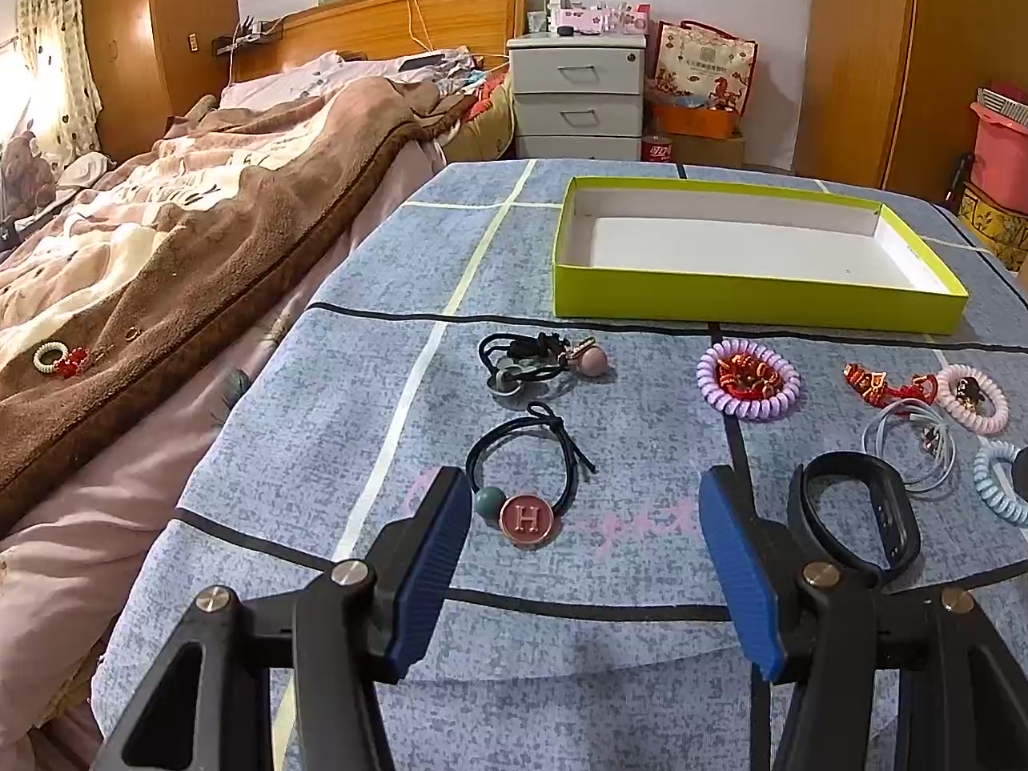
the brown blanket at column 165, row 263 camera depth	44.3cm
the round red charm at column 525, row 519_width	2.0cm
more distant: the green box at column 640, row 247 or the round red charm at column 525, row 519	The green box
